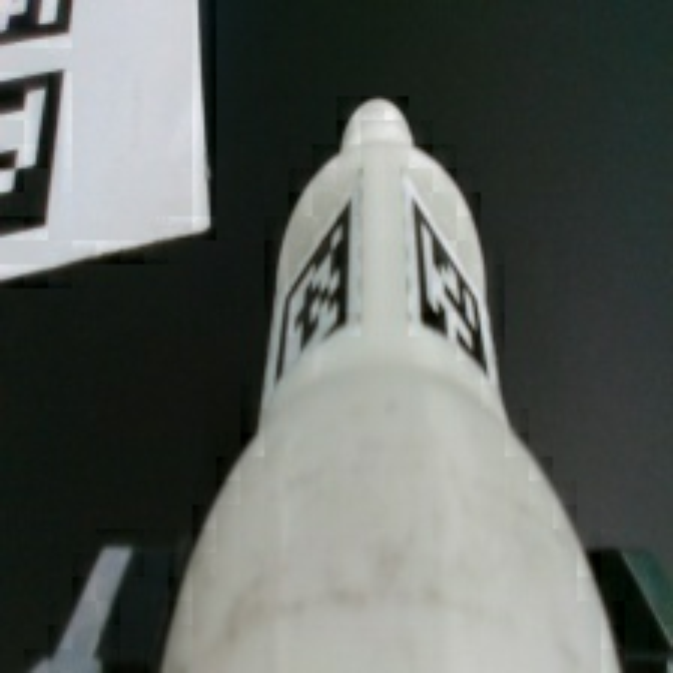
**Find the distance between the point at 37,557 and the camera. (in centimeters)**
I'd estimate 11.1 centimeters.

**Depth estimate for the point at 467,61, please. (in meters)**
I'd say 0.184 meters.

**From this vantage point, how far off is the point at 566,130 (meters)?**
Estimated at 0.171 meters.

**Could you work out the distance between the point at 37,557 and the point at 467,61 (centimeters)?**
The distance is about 16.6 centimeters.

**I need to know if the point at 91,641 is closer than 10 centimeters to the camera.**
Yes.

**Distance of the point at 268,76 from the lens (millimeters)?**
It's 178 millimeters away.

